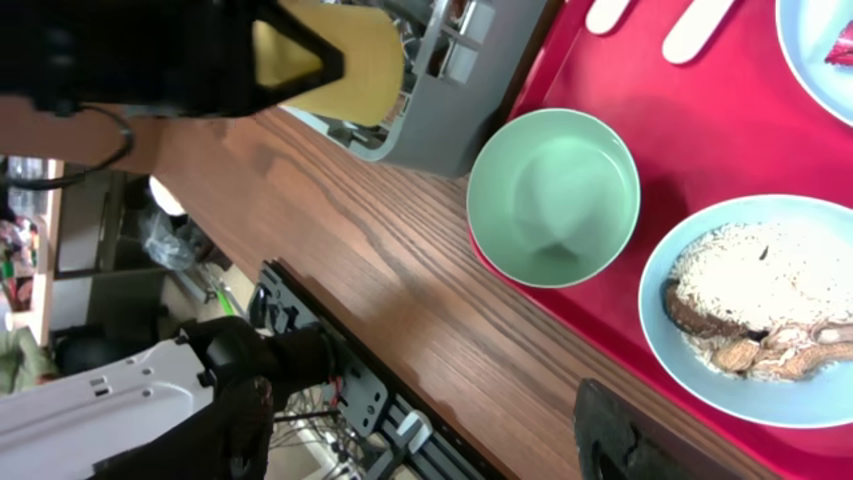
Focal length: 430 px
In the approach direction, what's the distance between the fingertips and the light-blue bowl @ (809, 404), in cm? Roughly 10.1 centimeters.
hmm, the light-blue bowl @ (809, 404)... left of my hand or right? Hmm, right.
